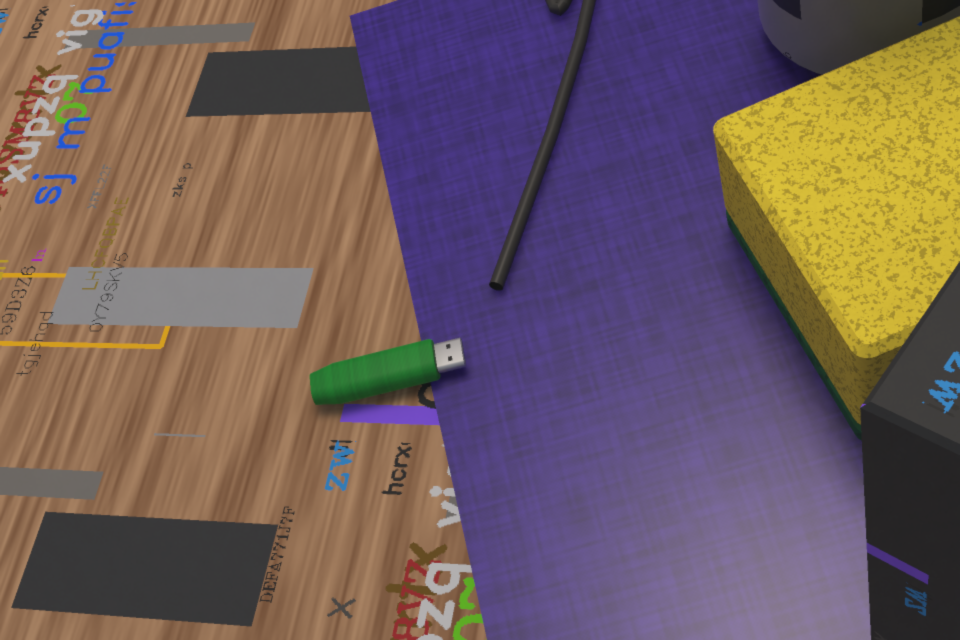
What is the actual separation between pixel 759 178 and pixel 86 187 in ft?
0.662

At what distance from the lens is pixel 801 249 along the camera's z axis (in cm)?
31.6

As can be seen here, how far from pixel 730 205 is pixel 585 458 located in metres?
0.070

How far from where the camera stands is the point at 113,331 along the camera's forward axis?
398 millimetres

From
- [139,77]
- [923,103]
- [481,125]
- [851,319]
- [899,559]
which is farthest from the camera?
[139,77]

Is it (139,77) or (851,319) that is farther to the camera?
(139,77)

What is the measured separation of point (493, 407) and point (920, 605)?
17.1cm

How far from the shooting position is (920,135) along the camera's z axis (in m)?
0.325

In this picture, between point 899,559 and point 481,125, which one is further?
point 481,125

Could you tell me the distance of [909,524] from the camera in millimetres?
178

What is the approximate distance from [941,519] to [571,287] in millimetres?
203

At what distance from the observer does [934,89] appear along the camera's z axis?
0.331m

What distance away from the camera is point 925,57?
33.7 centimetres

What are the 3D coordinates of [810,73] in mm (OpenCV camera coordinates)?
(86, -64, 392)

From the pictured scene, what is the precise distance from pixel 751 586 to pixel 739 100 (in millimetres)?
137

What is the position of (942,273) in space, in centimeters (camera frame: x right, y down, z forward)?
(9.4, -0.9, 30.4)

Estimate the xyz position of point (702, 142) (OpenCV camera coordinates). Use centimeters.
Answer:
(5.7, -4.6, 38.7)

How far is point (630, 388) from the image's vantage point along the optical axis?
0.351 metres

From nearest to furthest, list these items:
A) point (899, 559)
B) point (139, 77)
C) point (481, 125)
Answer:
point (899, 559) < point (481, 125) < point (139, 77)

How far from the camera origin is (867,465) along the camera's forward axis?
17.3 cm

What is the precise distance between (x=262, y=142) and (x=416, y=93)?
0.150 ft

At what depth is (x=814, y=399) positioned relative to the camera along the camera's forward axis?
0.338 meters

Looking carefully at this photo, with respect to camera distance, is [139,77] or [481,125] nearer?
[481,125]
